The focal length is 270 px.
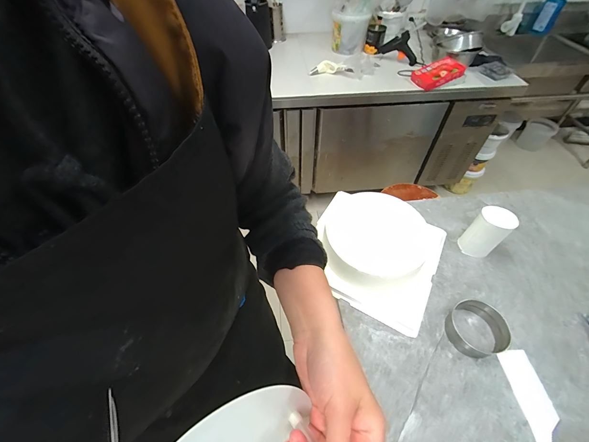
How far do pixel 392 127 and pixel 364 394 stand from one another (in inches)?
56.38

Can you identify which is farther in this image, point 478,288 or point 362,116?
point 362,116

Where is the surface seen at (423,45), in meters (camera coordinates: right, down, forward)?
(0.730, -0.991, 1.546)

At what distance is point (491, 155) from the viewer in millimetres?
1701

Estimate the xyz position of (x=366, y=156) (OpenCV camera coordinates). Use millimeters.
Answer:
(411, -366, 1559)

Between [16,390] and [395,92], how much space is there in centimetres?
146.0

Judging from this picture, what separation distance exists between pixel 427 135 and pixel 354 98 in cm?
45.7

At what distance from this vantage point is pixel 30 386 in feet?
0.456

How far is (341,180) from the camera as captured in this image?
1592mm

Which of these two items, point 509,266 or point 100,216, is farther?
point 509,266

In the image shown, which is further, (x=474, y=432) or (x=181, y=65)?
(x=474, y=432)

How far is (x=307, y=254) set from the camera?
12.13 inches

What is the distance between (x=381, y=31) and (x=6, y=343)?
1.776m

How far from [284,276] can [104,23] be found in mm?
248

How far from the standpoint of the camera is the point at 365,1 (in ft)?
4.361

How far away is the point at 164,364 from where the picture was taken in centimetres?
20.3

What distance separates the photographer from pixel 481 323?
622 millimetres

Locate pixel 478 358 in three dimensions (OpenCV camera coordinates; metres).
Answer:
(0.384, 0.288, 0.573)

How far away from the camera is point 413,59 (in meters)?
1.365

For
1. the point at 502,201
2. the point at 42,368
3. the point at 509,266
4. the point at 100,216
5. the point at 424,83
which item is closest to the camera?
the point at 100,216

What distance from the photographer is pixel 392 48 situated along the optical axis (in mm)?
1455

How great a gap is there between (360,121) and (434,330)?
44.82 inches

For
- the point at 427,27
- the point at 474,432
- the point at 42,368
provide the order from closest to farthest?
the point at 42,368
the point at 474,432
the point at 427,27
